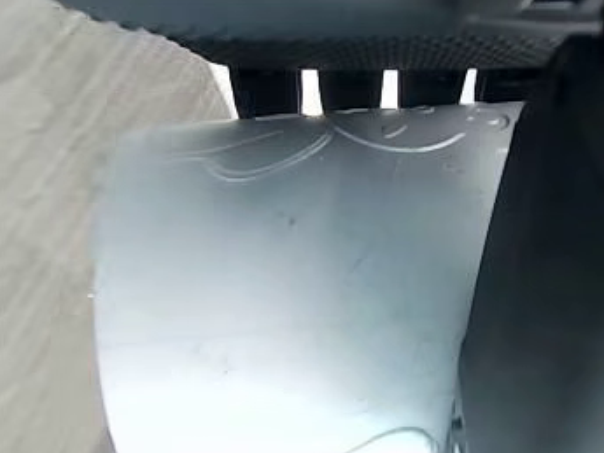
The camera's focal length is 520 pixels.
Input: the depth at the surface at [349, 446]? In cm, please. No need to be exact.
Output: 9 cm.
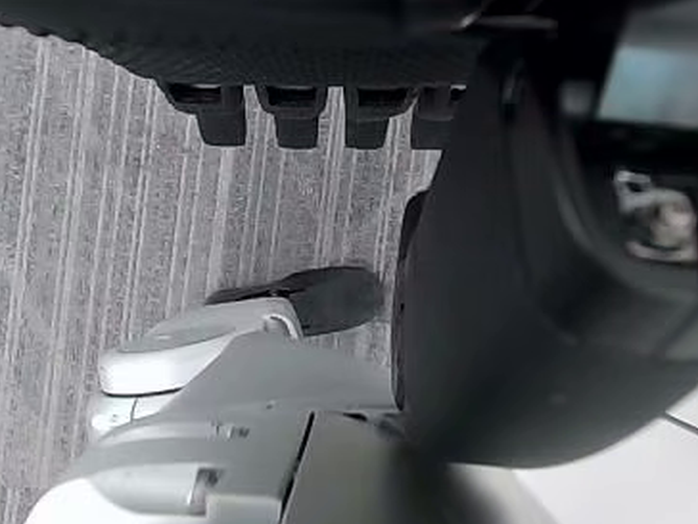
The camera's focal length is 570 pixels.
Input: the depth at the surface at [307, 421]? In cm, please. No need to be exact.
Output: 9 cm.
